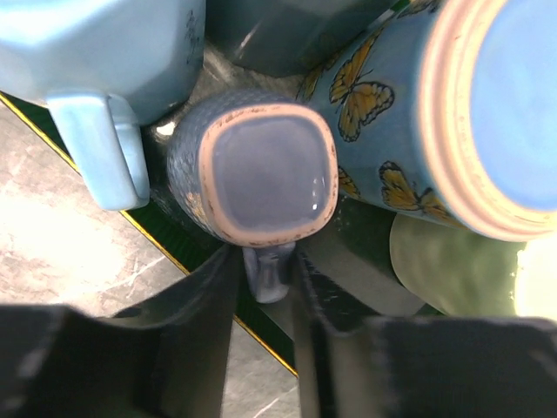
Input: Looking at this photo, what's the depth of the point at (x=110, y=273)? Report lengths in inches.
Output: 7.2 in.
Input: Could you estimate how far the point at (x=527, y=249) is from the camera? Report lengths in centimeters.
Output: About 13.1 cm.
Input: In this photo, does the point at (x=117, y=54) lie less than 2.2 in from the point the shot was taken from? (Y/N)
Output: N
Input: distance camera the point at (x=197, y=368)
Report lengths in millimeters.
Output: The point at (x=197, y=368) sits about 74 mm away.
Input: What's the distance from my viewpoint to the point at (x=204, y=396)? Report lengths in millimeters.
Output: Depth: 80 mm.
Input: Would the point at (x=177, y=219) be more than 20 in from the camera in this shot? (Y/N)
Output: N
